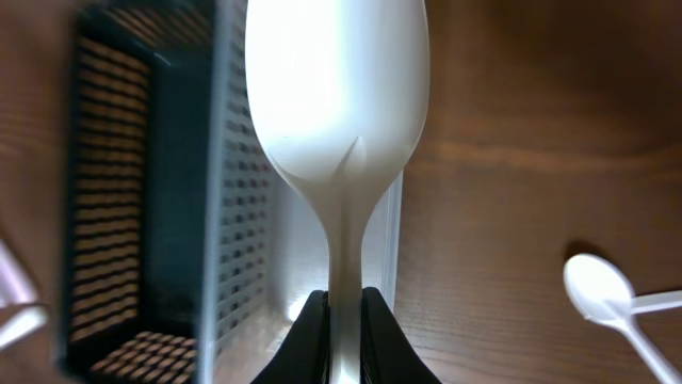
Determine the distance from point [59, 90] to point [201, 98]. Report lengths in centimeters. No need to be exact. Roughly 16 centimetres.
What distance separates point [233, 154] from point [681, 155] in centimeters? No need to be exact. Roughly 32 centimetres.
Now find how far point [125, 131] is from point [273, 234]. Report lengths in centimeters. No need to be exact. Roughly 15 centimetres.
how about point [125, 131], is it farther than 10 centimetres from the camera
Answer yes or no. Yes.
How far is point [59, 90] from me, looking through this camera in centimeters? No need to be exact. Roughly 34 centimetres.
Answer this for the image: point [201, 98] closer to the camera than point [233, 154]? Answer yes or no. No.
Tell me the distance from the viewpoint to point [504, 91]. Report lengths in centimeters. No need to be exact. Roughly 26 centimetres.
